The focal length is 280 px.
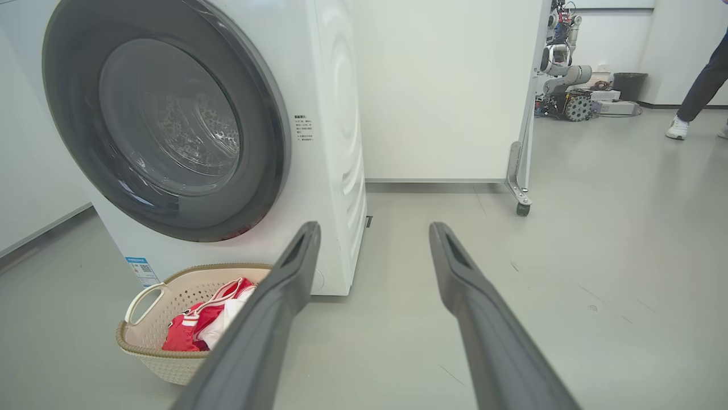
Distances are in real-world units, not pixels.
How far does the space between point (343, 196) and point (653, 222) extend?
1.011m

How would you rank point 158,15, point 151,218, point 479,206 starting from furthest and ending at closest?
1. point 479,206
2. point 151,218
3. point 158,15

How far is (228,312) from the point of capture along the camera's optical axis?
537 millimetres

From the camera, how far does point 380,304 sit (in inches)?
27.69

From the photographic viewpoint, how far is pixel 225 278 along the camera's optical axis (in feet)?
2.154

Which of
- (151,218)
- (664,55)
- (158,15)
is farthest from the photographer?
(664,55)

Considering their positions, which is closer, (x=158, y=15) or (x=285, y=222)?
(x=158, y=15)

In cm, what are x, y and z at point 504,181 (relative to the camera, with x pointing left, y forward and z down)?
(-57.0, 112.3, -18.6)

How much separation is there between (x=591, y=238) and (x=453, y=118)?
0.594m

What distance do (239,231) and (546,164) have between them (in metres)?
1.480

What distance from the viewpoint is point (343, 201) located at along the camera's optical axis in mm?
664

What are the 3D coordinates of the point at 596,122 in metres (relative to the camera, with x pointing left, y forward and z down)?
(-1.777, 2.058, -0.803)

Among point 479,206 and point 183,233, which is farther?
point 479,206

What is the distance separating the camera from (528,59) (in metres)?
0.862

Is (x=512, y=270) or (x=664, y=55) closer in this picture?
(x=512, y=270)

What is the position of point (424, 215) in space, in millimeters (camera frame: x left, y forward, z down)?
(-232, 1069, -47)

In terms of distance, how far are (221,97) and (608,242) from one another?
41.69 inches

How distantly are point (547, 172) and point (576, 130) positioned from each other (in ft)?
3.177

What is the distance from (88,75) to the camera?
1.446 ft

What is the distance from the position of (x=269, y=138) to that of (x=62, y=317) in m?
0.861

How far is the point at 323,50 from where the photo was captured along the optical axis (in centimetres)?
48.5

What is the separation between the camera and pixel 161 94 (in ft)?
1.588

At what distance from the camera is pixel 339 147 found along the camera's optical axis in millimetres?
608
